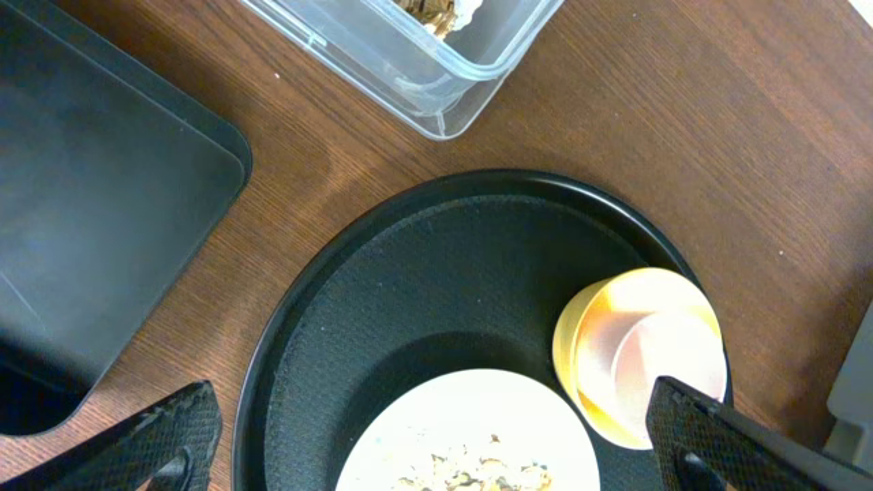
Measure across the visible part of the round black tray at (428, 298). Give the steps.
Actual size ~ 30.2 cm
Edges: (243, 391), (651, 226)
Size in the image = sqrt((651 - 243)**2 + (391 - 226)**2) = 440 px
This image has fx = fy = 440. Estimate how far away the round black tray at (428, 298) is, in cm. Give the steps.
Distance = focal length * actual size / size in the image = 440 * 30.2 / 440 = 30.2 cm
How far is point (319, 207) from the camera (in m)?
0.291
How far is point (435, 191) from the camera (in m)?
0.298
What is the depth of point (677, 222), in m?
0.367
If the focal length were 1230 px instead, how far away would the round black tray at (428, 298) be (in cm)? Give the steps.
Distance = focal length * actual size / size in the image = 1230 * 30.2 / 440 = 84.4 cm
